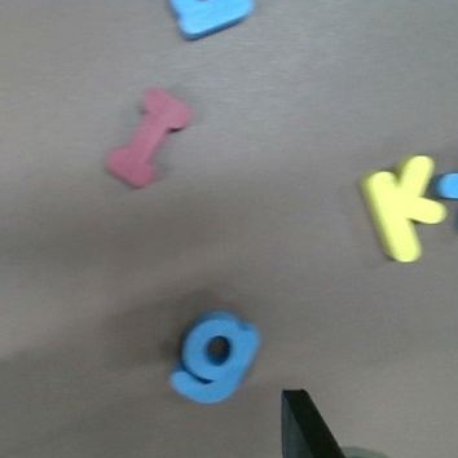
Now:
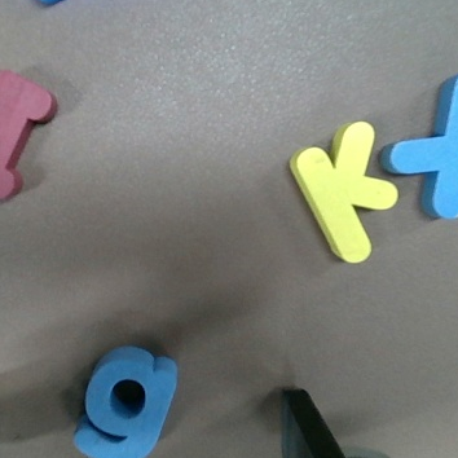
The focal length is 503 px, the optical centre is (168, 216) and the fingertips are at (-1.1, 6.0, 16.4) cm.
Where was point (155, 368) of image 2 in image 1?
[242, 329]
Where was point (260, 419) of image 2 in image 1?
[319, 376]
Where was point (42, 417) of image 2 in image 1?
[146, 360]
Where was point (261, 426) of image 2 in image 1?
[319, 381]
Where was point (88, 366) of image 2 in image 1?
[187, 324]
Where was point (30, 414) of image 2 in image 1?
[137, 358]
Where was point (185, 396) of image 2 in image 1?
[260, 354]
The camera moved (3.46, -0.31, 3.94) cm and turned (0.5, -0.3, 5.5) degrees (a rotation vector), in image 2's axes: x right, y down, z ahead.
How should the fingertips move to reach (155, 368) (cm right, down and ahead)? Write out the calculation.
Match in image 1: (242, 329)
Lens distortion: small
With the camera's turn undone = (242, 329) rotated by (-0.5, 0.3, -5.5) degrees = (256, 326)
Shift in x = 256 - 155 = 101 px
Pixels from centre = 256 - 168 = 88 px
Depth = (focal length * move right - pixels from centre * move ahead) / shift = (503 * 3.46 - 88 * 3.94) / 101 = (1740.38 - 346.72) / 101 = 1393.66 / 101 = 13.8 cm
Right of the camera = (x - centre x) * depth / focal length = (155 - 168) * 13.8 / 503 = -0.4 cm
Down from the camera = (y - centre y) * depth / focal length = (368 - 216) * 13.8 / 503 = 4.2 cm
From the fingertips = (right, down, depth) - fingertips = (-0.4, 4.2, 13.8) - (-1.1, 6.0, 16.4) = (0.7, -1.8, -2.6) cm
Between the fingers? no
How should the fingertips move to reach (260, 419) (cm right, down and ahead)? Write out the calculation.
Match in image 1: (319, 376)
Lens distortion: small
With the camera's turn undone = (319, 376) rotated by (-0.5, 0.3, -5.5) degrees = (337, 366)
Shift in x = 337 - 260 = 77 px
Pixels from centre = 337 - 168 = 169 px
Depth = (focal length * move right - pixels from centre * move ahead) / shift = (503 * 3.46 - 169 * 3.94) / 77 = (1740.38 - 665.86) / 77 = 1074.52 / 77 = 14.0 cm
Right of the camera = (x - centre x) * depth / focal length = (260 - 168) * 14.0 / 503 = 2.6 cm
Down from the camera = (y - centre y) * depth / focal length = (419 - 216) * 14.0 / 503 = 5.7 cm
From the fingertips = (right, down, depth) - fingertips = (2.6, 5.7, 14.0) - (-1.1, 6.0, 16.4) = (3.7, -0.3, -2.4) cm
Between the fingers? maybe
